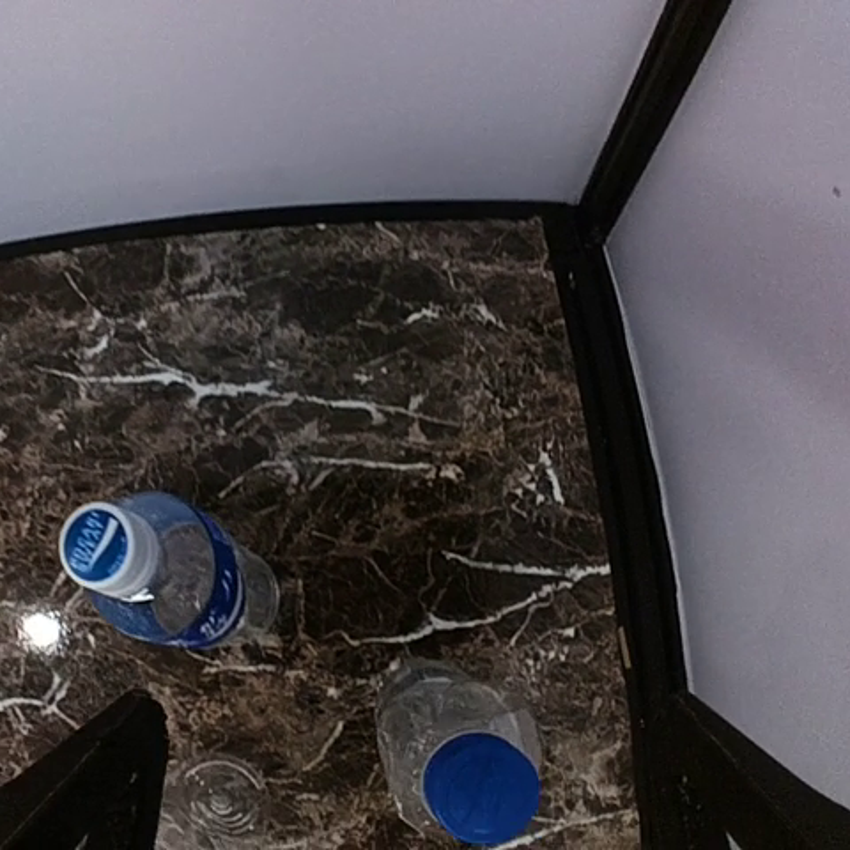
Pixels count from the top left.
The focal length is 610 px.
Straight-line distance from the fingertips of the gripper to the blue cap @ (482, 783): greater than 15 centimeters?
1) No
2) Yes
1

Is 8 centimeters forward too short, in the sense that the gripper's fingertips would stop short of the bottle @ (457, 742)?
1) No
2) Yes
1

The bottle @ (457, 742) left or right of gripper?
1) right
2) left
1

